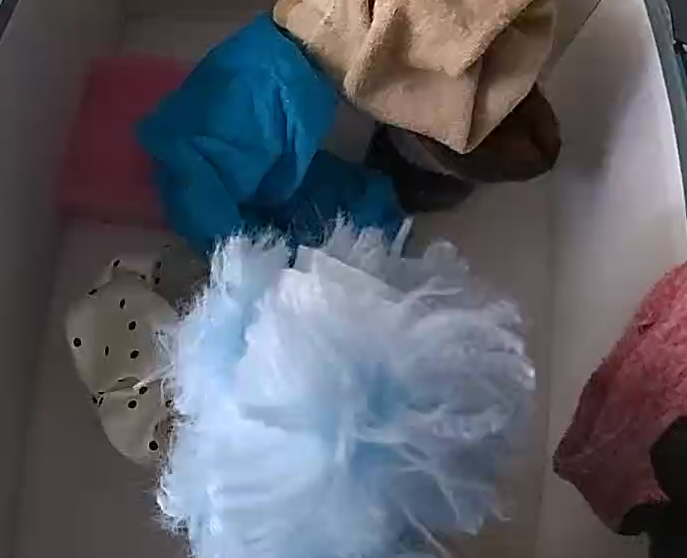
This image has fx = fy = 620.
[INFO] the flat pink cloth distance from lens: 0.216 m
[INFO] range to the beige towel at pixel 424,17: 0.155 m
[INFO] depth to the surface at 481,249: 0.245 m
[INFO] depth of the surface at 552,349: 0.239 m
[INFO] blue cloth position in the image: 244,137
